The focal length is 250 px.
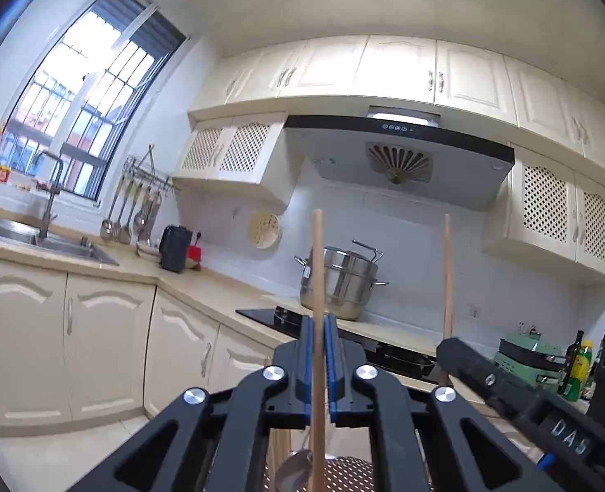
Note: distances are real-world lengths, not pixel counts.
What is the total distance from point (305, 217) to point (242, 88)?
2.781 feet

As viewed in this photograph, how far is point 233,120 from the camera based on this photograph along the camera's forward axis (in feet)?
4.433

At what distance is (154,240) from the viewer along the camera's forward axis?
1.458 meters

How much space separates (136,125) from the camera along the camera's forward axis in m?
1.149

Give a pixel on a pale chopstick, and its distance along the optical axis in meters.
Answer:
(318,271), 0.143 meters

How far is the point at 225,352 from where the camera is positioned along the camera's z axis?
0.763m

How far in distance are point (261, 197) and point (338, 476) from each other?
1320 millimetres

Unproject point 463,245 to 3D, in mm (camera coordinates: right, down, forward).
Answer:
(754, -9, 1025)

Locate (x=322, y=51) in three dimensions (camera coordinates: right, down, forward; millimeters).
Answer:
(90, -1043, 1071)

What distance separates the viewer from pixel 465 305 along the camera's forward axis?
3.178 feet

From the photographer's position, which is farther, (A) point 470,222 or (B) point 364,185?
(B) point 364,185

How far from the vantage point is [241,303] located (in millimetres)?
1010

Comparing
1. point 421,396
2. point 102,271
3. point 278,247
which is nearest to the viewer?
point 421,396

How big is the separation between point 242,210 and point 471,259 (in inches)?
52.00

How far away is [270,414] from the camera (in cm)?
6.3

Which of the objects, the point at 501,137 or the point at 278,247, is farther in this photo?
the point at 278,247

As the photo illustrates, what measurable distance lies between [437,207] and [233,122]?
1.228 m

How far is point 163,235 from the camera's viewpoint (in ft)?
3.771
